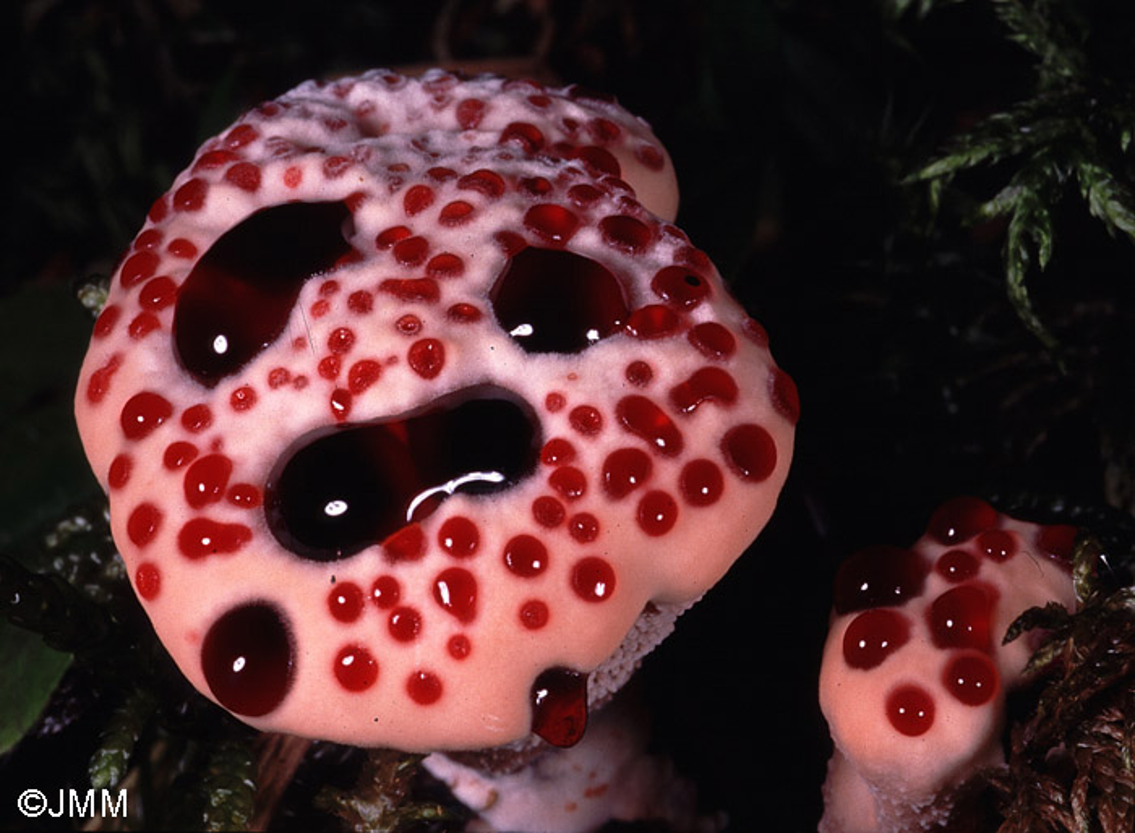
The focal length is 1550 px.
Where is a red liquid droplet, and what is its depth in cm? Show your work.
Pixel: (253, 284)
Endpoints: (182, 363), (328, 203)
Apparent size = sqrt((328 - 182)^2 + (363 - 203)^2) = 217 px
Real size ≈ 1.4 cm
Depth = focal length * real size / apparent size = 1550 * 1.4 / 217 = 10.0 cm
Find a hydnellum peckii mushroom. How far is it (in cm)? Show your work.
Pixel: (427, 412)
Endpoints: (159, 631), (675, 203)
Apparent size = sqrt((675 - 159)^2 + (631 - 203)^2) = 670 px
Real size ≈ 4.0 cm
Depth = focal length * real size / apparent size = 1550 * 4.0 / 670 = 9.3 cm
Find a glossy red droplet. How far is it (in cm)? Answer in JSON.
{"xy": [248, 658], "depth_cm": 8.9}
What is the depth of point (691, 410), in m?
0.092
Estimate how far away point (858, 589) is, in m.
0.103
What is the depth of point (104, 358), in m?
0.099
